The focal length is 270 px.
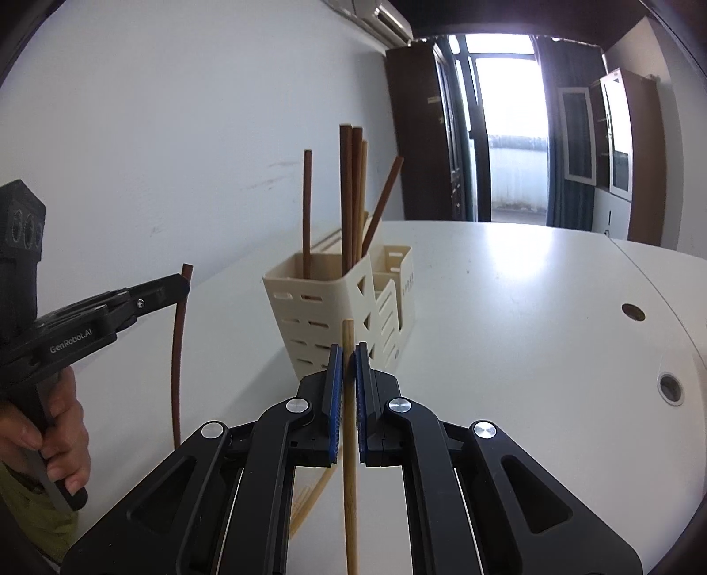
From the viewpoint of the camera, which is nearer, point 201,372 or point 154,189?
point 201,372

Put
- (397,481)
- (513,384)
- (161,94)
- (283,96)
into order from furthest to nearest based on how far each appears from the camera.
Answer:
(283,96), (161,94), (513,384), (397,481)

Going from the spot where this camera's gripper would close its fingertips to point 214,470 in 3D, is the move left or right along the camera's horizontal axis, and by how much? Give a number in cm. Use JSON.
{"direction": "left", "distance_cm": 3.7}

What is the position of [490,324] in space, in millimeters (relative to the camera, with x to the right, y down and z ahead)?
(201, 54, 365)

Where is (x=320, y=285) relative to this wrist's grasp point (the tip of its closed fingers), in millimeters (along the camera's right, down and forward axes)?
(-24, -39, 55)

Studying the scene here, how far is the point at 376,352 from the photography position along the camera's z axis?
0.243 m

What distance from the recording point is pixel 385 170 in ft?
6.266

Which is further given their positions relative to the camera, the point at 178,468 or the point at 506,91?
the point at 506,91

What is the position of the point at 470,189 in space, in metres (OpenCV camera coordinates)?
(1.327, -1.125, 2.762)

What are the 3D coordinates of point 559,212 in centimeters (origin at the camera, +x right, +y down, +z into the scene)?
(224.1, -83.0, 225.9)

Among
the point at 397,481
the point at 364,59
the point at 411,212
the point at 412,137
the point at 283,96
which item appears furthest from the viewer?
the point at 411,212

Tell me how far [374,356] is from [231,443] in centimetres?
18.6

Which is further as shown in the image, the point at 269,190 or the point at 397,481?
the point at 269,190

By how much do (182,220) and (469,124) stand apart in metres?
3.050

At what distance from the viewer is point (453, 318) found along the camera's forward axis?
397mm

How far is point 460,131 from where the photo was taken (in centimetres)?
241.6

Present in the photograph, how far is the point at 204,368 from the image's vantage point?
0.373 m

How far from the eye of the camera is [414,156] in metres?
2.027

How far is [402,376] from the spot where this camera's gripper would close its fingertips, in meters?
0.203

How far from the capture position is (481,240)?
661mm

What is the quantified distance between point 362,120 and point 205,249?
1.338 meters

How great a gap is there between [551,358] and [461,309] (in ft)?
0.555

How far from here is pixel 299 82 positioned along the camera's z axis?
99.2 centimetres

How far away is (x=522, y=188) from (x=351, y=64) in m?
2.380

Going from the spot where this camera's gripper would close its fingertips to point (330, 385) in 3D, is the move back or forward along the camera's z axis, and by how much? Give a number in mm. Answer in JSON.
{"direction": "back", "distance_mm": 43}

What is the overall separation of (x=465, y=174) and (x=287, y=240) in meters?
2.512

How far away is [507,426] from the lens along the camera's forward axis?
218 mm
